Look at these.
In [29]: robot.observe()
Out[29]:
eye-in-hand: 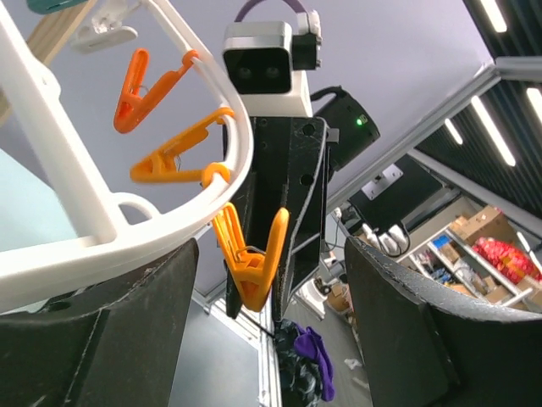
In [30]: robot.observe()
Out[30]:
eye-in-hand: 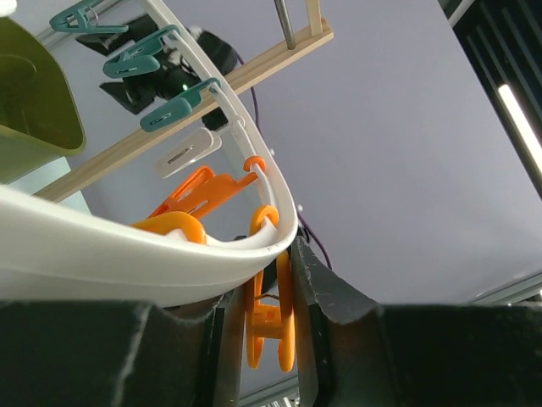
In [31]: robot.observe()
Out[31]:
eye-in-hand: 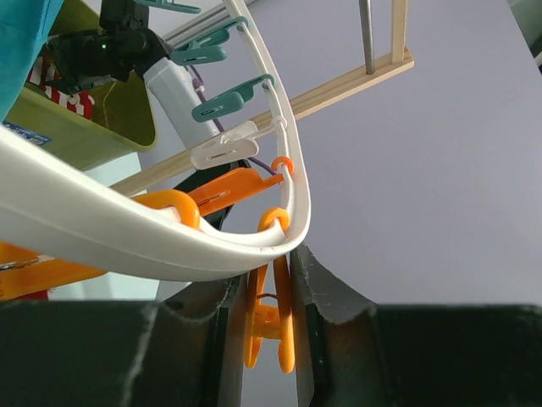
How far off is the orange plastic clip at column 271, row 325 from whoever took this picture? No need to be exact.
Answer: 123 mm, roughly.
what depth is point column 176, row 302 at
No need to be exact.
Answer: Roughly 77 mm.
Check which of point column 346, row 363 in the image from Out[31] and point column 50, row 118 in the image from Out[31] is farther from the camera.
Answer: Point column 50, row 118 in the image from Out[31] is the more distant one.
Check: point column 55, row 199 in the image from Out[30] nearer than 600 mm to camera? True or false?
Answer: true
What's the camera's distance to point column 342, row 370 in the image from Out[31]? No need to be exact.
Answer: That's 48 mm.
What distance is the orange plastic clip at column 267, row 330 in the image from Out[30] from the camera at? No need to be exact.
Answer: About 119 mm from the camera.
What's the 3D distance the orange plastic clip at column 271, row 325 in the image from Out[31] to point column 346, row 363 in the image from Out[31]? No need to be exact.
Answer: About 80 mm apart.
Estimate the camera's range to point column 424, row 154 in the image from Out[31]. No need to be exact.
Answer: Roughly 723 mm.
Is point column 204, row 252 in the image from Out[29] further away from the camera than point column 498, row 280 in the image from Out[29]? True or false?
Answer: false
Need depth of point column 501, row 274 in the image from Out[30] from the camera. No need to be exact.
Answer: Estimated at 710 mm.
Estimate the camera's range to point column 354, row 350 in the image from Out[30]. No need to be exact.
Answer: 48 mm from the camera.
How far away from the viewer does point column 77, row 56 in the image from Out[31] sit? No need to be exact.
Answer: Somewhere near 528 mm.
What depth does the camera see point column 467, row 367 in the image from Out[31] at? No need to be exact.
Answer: 29 mm, roughly.
